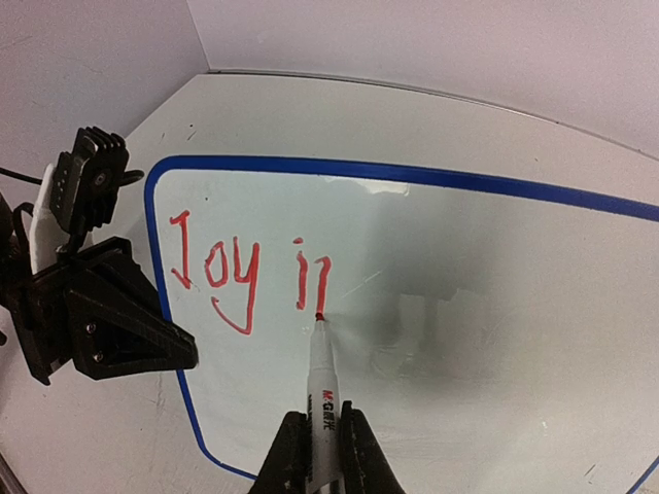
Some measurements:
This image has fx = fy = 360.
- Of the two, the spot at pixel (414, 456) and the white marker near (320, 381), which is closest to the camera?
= white marker near (320, 381)
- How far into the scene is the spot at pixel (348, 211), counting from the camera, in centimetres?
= 12.2
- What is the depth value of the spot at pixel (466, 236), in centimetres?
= 11.4
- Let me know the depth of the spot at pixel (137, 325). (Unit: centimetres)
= 16.0
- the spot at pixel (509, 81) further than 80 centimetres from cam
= no
